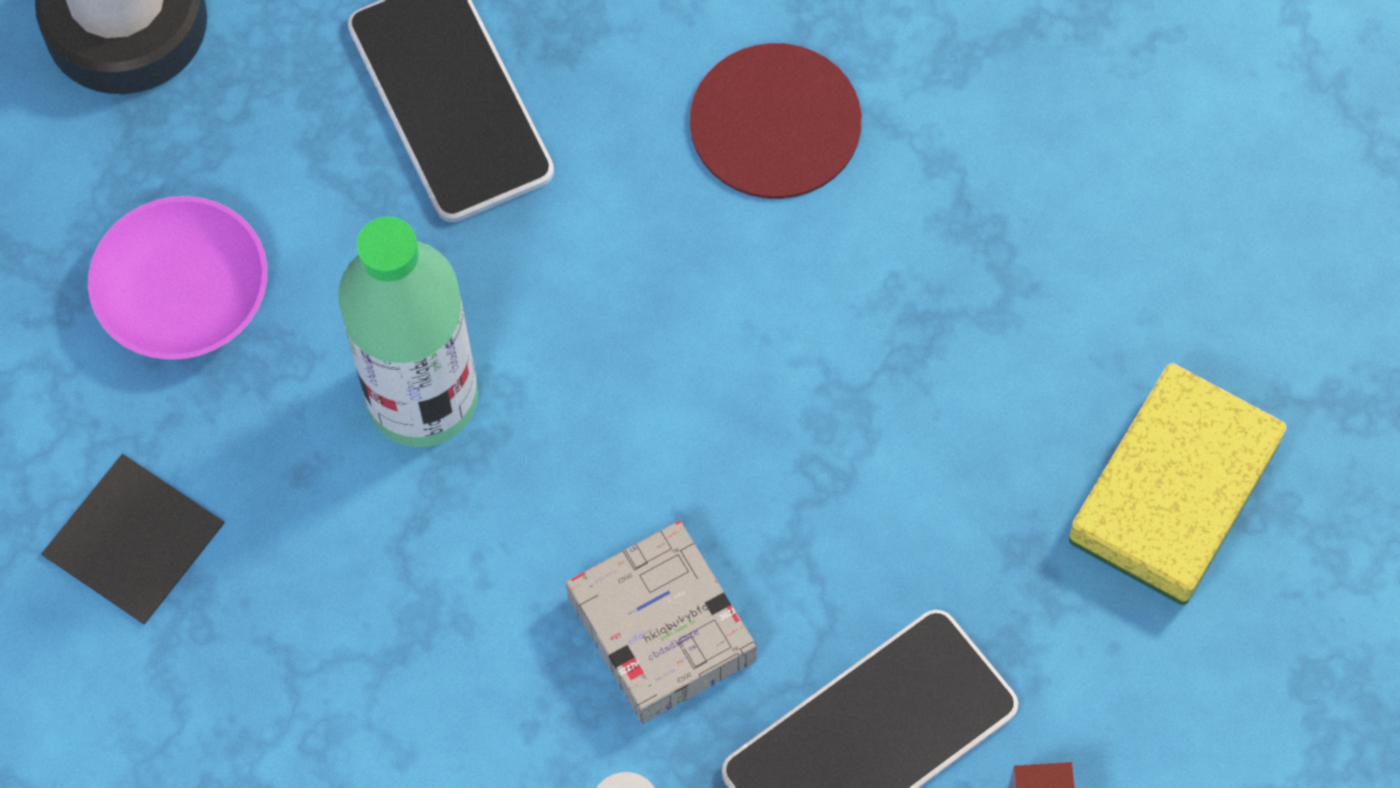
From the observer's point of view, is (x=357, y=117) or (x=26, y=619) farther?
(x=357, y=117)

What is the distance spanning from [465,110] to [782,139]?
0.598ft

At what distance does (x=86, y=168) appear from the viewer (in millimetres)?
1900

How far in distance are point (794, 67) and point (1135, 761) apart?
1.476 ft

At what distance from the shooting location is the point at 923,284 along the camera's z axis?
73.44 inches

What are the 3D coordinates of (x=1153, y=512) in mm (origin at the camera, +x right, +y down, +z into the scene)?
(243, 64, 1781)

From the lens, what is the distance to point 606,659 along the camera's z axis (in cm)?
177.1

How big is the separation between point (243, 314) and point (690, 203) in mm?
259

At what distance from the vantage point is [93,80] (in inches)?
74.89

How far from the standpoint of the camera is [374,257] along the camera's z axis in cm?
166.0

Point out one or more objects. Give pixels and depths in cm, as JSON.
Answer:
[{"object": "tile", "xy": [133, 538], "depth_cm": 181.0}]

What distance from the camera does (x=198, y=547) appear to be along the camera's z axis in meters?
1.81

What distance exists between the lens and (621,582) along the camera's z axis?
1770 millimetres

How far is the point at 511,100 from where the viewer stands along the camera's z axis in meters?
1.91

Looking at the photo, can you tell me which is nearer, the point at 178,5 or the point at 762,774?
the point at 762,774

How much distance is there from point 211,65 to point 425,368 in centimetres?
29.4

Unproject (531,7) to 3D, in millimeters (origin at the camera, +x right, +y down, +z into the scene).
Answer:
(-98, -225, 1937)
